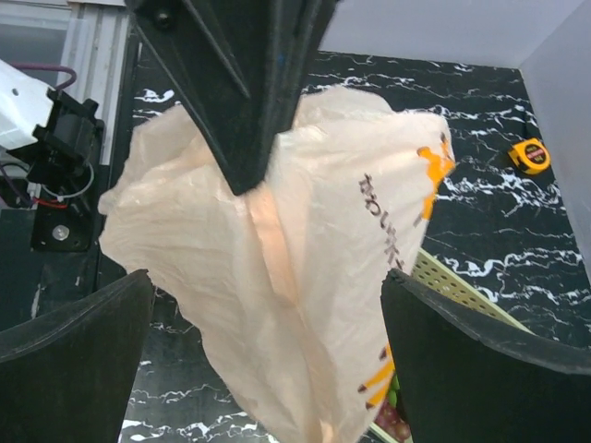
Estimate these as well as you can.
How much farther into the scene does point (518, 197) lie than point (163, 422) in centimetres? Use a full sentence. From the viewpoint, point (518, 197) is farther than point (163, 422) by approximately 23.4 cm.
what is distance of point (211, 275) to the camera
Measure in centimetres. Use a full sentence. The camera sees point (211, 275) at a depth of 17.3 cm.
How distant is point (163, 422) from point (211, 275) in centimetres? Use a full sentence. The estimated distance from point (163, 422) to point (211, 275) is 36.2 cm.
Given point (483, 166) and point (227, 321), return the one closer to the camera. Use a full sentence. Measured from the camera, the closer of point (483, 166) and point (227, 321) is point (227, 321).
